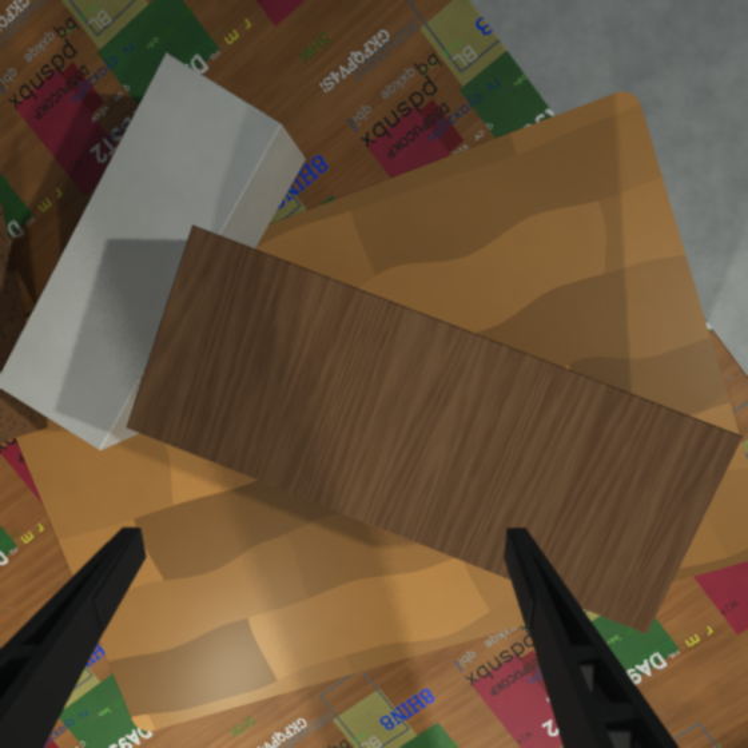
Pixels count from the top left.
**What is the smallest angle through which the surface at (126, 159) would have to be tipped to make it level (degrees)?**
around 0 deg

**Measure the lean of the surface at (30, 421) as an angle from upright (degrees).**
around 0 deg

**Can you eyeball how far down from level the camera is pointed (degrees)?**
around 83 deg

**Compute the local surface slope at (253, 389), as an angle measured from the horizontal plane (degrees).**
around 0 deg

